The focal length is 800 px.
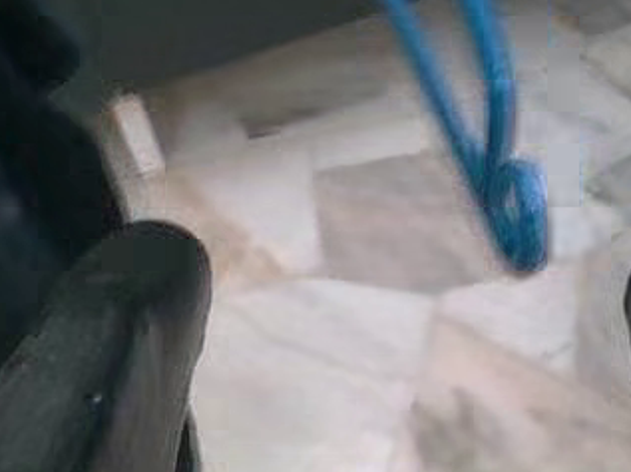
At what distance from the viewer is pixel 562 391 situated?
73.0 cm

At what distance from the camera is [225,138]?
38.69 inches

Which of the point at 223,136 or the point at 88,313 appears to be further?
the point at 223,136

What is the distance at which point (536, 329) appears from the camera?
30.63 inches

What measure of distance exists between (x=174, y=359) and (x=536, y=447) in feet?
2.195

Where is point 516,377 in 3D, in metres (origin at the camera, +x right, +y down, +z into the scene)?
(0.190, 0.133, 0.746)

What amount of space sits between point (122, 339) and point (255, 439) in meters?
0.688

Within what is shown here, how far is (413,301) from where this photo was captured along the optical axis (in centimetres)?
81.6

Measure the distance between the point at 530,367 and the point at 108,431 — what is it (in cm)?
73.0

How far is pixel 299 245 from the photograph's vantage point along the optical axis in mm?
875

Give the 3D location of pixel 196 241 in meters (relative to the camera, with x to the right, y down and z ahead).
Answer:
(-0.015, 0.001, 0.102)

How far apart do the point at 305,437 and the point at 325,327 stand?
12.0cm

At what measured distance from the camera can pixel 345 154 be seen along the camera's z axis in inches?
37.25

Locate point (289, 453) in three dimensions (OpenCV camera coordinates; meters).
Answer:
(-0.022, 0.195, 0.722)

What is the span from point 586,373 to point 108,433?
0.737 metres

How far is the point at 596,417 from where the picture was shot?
708 mm

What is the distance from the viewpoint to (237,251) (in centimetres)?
87.8

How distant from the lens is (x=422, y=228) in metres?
0.870

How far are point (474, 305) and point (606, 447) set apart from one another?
18.8 cm
